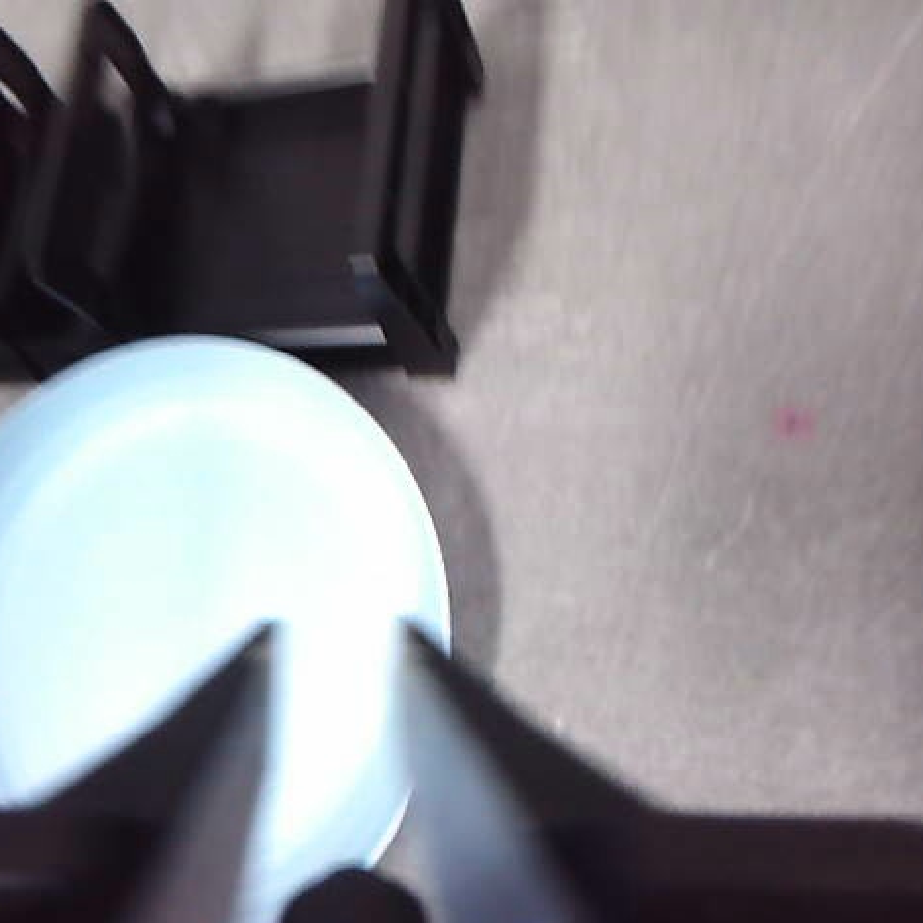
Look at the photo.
(1) If the blue plate at [169, 592] were slid straight up to the top edge of the photo, would it still be in the left half?
Solution: yes
(2) If the image were rotated by two quarter turns, would the plate rack at [87, 217] sit on the right or left?
Solution: right
(3) In a horizontally flipped, selfie-style version of this photo, is the blue plate at [169, 592] on the right or left?
Solution: right
